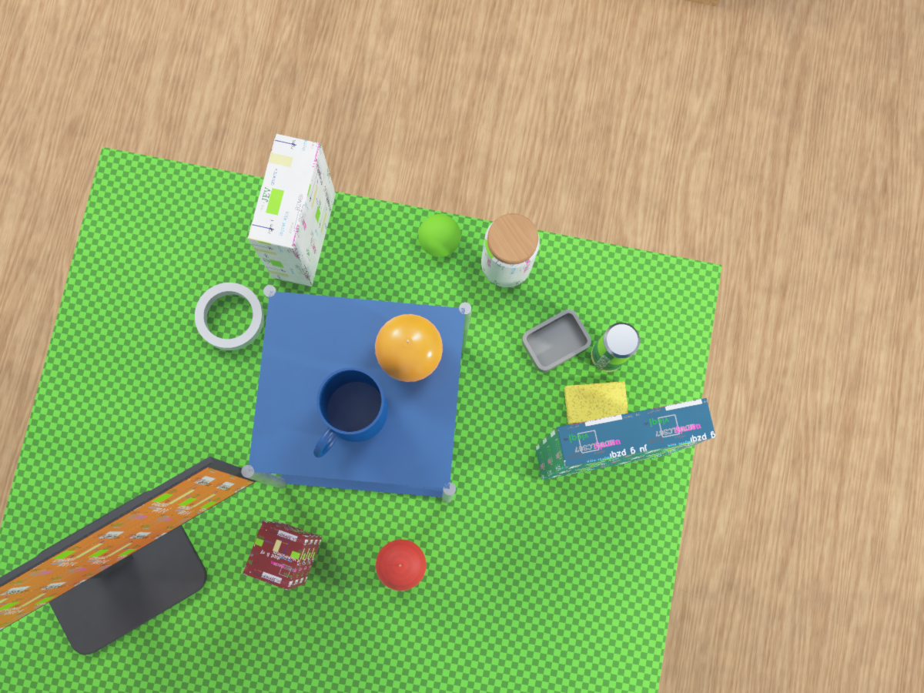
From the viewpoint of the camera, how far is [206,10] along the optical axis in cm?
254.3

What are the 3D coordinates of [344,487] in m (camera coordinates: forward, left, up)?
(1.605, 0.178, -0.213)

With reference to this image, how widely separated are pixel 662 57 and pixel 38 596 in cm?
187.9

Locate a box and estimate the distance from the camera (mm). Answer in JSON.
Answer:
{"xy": [624, 438], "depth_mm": 1333}

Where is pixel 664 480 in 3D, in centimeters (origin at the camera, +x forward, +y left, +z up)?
(162.5, -31.2, -20.5)

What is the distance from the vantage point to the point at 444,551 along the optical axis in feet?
5.241

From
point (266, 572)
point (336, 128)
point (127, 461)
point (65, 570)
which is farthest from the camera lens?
point (336, 128)

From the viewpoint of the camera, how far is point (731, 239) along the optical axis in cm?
247.2

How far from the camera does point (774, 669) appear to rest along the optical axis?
7.544ft

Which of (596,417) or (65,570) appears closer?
(65,570)

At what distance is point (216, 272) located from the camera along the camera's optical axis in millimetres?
1666

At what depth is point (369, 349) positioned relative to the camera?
4.441ft

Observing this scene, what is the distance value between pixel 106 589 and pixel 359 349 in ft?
1.880

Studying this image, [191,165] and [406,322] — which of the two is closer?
[406,322]

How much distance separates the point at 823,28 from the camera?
2573 millimetres

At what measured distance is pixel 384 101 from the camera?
2512mm

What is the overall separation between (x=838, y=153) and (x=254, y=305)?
5.096 ft

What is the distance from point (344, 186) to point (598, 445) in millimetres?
1323

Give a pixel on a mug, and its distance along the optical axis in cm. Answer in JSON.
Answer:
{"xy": [349, 407], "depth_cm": 133.6}
